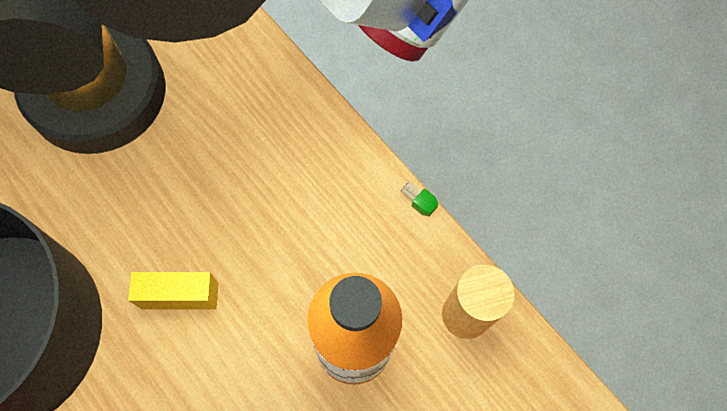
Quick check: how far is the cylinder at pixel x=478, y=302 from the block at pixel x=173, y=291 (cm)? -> Somewhere around 23.8 cm.
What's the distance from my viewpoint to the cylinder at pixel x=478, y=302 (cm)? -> I'd say 48.1 cm.
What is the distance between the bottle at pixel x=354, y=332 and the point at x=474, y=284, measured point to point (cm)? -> About 12.4 cm apart.
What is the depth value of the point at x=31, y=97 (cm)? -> 58.8 cm.
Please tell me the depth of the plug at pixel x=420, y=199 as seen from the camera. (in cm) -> The camera is 58.5 cm from the plug at pixel x=420, y=199.
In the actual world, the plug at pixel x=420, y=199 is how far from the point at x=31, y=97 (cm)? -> Straight line: 35.0 cm.
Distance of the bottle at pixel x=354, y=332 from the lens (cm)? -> Estimated at 39.7 cm.
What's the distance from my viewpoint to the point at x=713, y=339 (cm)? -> 132.6 cm.
